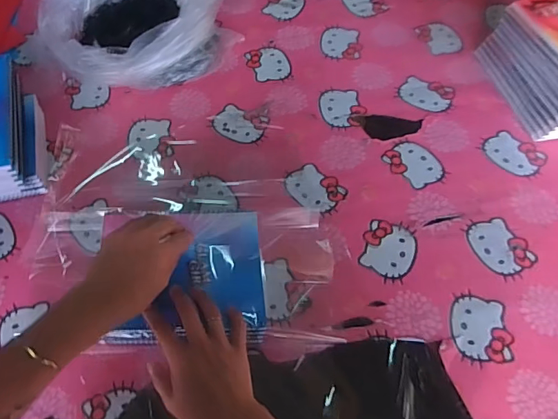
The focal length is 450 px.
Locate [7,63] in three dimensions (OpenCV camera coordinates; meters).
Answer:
(-0.389, -0.209, 0.570)

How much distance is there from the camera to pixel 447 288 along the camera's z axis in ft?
2.122

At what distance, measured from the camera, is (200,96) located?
2.416ft

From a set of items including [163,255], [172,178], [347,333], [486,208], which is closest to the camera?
[163,255]

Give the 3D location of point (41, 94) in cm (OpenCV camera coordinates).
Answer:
(-40.7, -19.7, 69.6)

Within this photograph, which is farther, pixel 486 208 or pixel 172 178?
pixel 486 208

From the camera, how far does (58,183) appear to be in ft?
1.995

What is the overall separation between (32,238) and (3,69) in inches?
9.66

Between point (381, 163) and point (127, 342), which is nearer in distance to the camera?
point (127, 342)

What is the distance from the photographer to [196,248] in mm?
547

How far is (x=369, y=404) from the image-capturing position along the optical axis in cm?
56.3

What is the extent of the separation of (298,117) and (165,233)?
0.378 meters

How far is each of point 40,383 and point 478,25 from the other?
945 mm

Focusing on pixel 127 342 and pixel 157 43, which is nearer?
pixel 127 342

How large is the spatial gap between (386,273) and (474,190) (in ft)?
0.672

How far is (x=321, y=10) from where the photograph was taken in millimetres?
888

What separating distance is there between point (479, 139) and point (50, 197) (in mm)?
674

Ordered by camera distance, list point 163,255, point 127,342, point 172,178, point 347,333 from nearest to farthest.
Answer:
1. point 163,255
2. point 127,342
3. point 347,333
4. point 172,178

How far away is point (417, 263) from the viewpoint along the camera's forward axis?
2.164 feet

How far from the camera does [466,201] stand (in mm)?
722

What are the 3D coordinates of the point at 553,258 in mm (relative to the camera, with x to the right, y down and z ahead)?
(358, 63, 692)

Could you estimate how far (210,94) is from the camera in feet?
2.434

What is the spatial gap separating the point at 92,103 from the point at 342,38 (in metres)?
0.473
